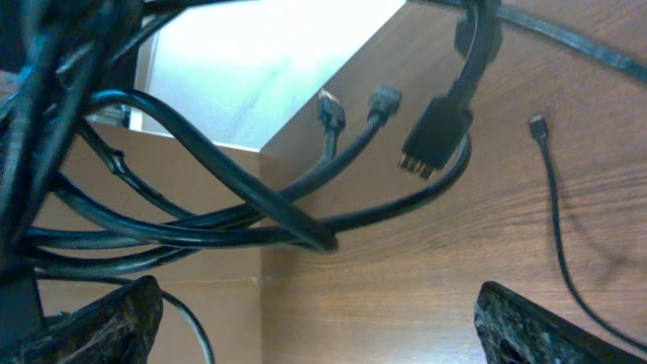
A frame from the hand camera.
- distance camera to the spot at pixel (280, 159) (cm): 96.1
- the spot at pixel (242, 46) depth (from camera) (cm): 65.4
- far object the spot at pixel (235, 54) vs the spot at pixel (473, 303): spot at pixel (235, 54)
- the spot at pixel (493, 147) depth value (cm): 40.6
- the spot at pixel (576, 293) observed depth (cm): 31.6
